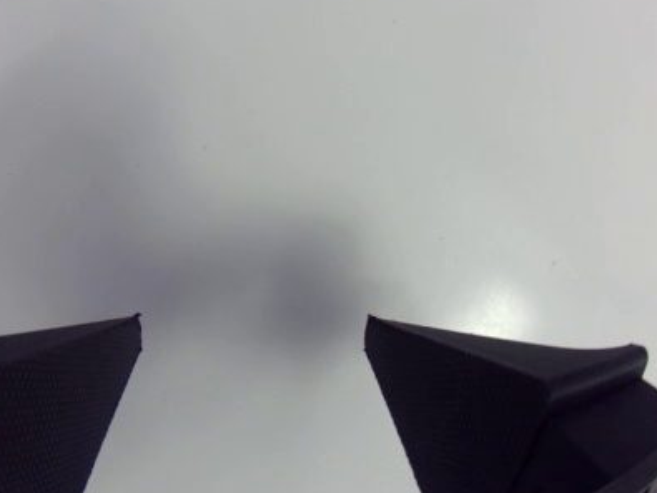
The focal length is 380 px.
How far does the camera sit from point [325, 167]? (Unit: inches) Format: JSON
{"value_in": 5.8}
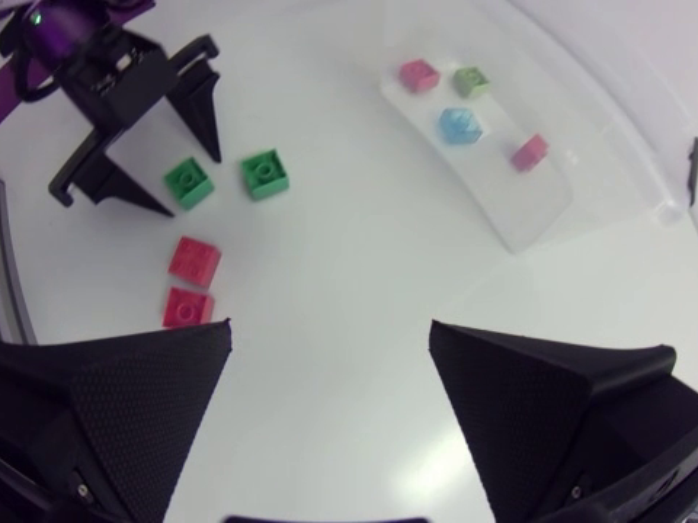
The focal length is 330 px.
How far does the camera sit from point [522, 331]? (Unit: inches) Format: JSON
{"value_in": 10.5}
